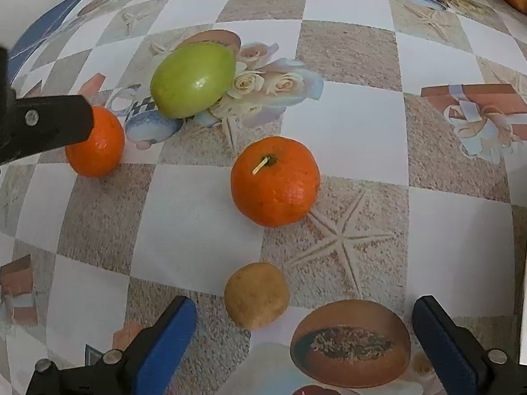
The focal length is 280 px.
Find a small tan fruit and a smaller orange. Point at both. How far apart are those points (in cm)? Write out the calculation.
Small tan fruit: pixel (257, 291), depth: about 9.8 cm
Smaller orange: pixel (98, 154), depth: about 11.3 cm
Gap in the image plane: about 10.8 cm
Depth gap = 11.3 - 9.8 = 1.5 cm
Straight-line distance = sqrt(gap in the image plane^2 + depth gap^2) = sqrt(10.8^2 + 1.5^2) = 10.9 cm
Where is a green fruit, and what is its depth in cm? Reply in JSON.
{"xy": [196, 75], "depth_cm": 11.6}
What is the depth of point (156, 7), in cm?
17.9
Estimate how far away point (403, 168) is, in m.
0.132
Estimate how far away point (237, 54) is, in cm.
15.5
